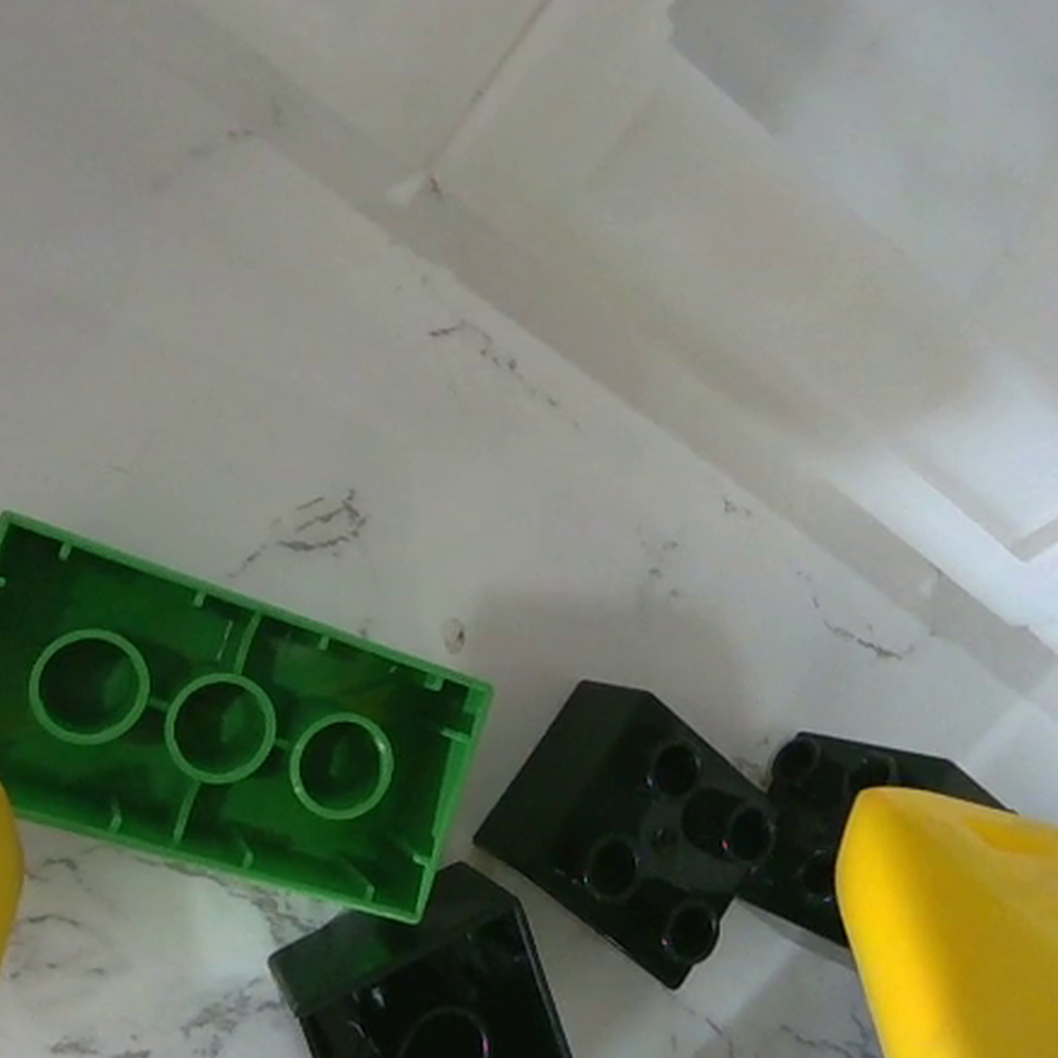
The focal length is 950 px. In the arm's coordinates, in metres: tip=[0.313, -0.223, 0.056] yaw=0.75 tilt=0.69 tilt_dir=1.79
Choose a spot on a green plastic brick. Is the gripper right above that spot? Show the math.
Green plastic brick: at (148, 708)
Going straight down, the gripper lands at: (350, 782)
Gap right in the image ≈ -0.024 m
Gap up in the image ≈ 0.009 m
Image right, in the arm's axes = (cos(yaw), sin(yaw)) = (cos(0.75), sin(0.75)) = (0.732, 0.682)
Image up, in the arm's axes = (-sin(yaw), cos(yaw)) = (-0.682, 0.732)
Move = gap right · image right + gap up · image up = -0.024 · (0.732, 0.682) + 0.009 · (-0.682, 0.732) = (-0.024, -0.010) m
Target = tip + move = (0.313, -0.223) + (-0.024, -0.010) = (0.289, -0.233) m
Distance to move = √((-0.024)² + (-0.010)²) = 0.026 m
Lined up (within 0.02 m)? 0.026 ≥ 0.02, so no
